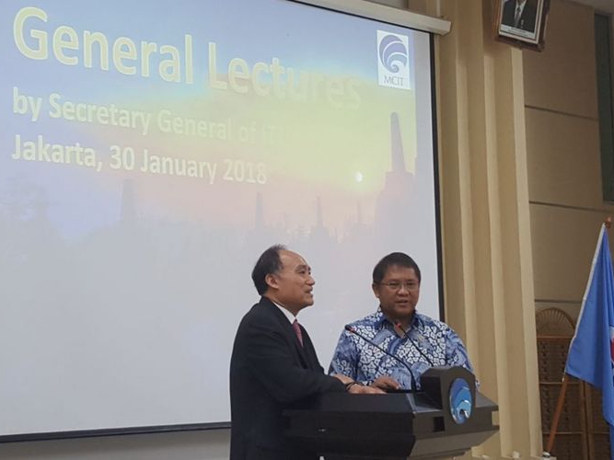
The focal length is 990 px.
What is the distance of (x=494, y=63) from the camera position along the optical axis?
614cm

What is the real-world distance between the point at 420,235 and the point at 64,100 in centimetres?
230

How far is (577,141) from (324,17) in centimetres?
225

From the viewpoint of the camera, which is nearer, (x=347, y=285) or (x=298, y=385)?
(x=298, y=385)

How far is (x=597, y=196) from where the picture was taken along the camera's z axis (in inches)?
270

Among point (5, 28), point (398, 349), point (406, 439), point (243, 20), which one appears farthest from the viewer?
point (243, 20)

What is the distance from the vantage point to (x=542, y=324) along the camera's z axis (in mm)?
6395

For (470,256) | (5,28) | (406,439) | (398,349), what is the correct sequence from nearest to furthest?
(406,439) → (398,349) → (5,28) → (470,256)

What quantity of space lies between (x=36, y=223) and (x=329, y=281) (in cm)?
168

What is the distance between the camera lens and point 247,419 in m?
2.66

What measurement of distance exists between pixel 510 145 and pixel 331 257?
1.46m

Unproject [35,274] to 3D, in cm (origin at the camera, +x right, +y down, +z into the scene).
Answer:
(-115, 19, 421)

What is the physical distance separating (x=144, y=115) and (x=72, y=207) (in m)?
0.58

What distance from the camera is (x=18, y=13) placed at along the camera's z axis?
4.28 m

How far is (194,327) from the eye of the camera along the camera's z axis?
185 inches

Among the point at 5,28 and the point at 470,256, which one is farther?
the point at 470,256

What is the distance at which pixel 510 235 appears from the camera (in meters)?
5.99

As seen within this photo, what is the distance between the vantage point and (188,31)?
4847mm

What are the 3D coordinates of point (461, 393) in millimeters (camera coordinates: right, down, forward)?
(391, 414, 2524)

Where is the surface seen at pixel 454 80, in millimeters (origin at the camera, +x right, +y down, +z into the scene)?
(894, -908, 6053)

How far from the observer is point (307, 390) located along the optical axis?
2.52 meters

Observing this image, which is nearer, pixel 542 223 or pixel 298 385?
pixel 298 385

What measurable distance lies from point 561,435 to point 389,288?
337 centimetres
